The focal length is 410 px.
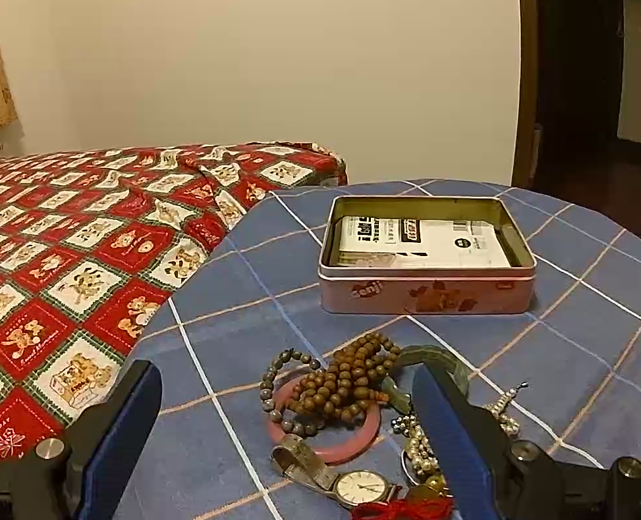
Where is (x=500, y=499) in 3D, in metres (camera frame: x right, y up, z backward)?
(0.036, -0.047, -0.064)

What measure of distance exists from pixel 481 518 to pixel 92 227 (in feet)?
2.002

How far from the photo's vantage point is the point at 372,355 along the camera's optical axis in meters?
0.289

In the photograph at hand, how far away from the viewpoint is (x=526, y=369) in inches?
11.27

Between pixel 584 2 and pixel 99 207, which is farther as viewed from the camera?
pixel 584 2

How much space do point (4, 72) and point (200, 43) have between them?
3.907 ft

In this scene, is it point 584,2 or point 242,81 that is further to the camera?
point 584,2

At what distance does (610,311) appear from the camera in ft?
1.062

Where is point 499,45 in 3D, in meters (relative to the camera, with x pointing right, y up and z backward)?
(0.670, 0.773, -1.226)

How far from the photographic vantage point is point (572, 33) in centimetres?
216.9

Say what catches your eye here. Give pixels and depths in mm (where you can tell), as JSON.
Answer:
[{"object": "tabletop", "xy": [578, 364], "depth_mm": 280}, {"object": "open tin", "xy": [427, 262]}]

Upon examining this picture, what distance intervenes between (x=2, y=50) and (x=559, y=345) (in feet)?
8.499

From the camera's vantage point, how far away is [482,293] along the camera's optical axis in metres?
0.337

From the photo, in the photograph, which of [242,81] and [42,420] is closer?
[42,420]

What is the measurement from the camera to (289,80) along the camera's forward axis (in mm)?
1565

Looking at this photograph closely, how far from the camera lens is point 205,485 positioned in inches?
8.53

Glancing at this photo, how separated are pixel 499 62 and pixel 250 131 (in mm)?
1108

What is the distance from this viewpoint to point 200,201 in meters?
0.570
